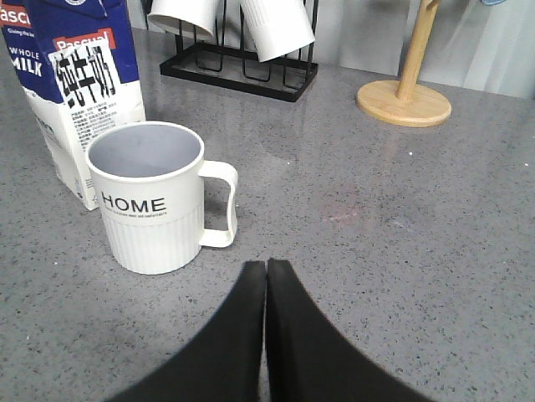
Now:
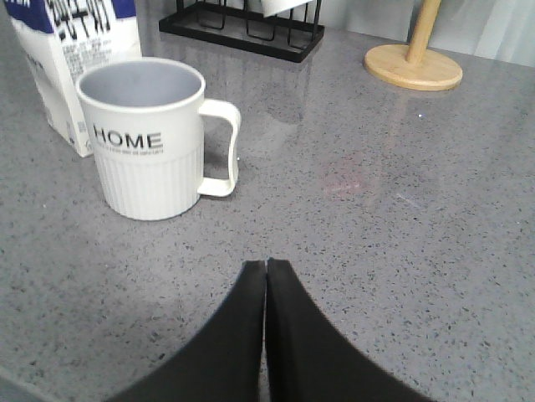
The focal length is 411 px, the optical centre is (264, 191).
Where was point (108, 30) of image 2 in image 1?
[113, 94]
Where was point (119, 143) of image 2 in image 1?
[126, 208]
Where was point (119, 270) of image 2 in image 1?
[127, 327]
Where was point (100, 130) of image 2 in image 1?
[108, 197]
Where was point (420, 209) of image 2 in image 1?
[411, 252]
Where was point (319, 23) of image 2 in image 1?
[313, 60]
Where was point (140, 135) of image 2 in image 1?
[144, 200]
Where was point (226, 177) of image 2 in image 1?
[226, 229]
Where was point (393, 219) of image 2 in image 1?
[385, 263]
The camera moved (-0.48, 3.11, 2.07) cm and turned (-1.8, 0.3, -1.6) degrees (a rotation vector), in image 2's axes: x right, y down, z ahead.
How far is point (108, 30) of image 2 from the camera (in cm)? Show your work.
Same point in image 1: (113, 94)
Lens distortion: small
With the camera's turn undone = (113, 94) rotated by (1.8, -0.3, 1.6) degrees = (112, 76)
Shift in y = 76 - 30 = 46 px
Pixels from centre = 76 - 191 = -115 px
Depth = (focal length * move down - pixels from centre * move ahead) / shift = (411 * 3.11 - (-115) * 2.07) / 46 = (1278.21 - (-238.05)) / 46 = 1516.26 / 46 = 33.0 cm
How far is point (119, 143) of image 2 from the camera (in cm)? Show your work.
Same point in image 1: (126, 208)
Lens distortion: small
With the camera's turn undone = (126, 208) rotated by (1.8, -0.3, 1.6) degrees = (123, 191)
Shift in y = 191 - 143 = 48 px
Pixels from centre = 191 - 191 = 0 px
Depth = (focal length * move down - pixels from centre * move ahead) / shift = (411 * 3.11 - 0 * 2.07) / 48 = (1278.21 - 0) / 48 = 1278.21 / 48 = 26.6 cm
